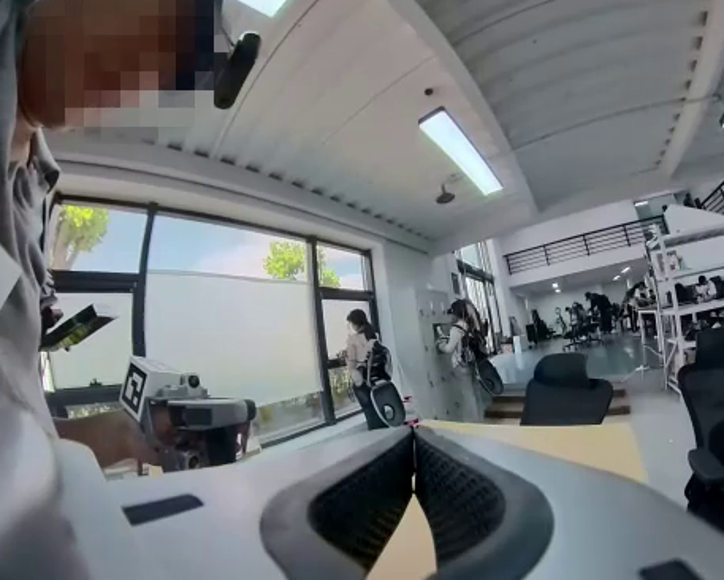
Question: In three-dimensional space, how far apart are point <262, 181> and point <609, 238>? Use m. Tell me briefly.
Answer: The 3D distance between point <262, 181> and point <609, 238> comes to 5.57 m.

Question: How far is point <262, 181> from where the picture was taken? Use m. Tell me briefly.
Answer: In camera coordinates, point <262, 181> has a depth of 2.16 m.

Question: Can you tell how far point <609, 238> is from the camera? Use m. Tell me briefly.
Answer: The camera is separated from point <609, 238> by 2.98 m.

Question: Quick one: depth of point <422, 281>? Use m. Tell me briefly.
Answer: Looking through the camera, point <422, 281> is about 3.73 m away.

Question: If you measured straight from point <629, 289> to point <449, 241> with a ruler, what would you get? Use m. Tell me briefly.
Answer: As the crow flies, point <629, 289> to point <449, 241> is 4.13 m.

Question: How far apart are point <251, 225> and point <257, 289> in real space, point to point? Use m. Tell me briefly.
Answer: Point <251, 225> and point <257, 289> are 0.65 m apart.

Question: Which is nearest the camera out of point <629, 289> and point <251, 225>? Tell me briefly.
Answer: Of point <629, 289> and point <251, 225>, the lower depth value goes to point <251, 225>.

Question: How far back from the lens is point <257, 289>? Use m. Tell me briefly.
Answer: From the lens, point <257, 289> is about 2.39 m away.

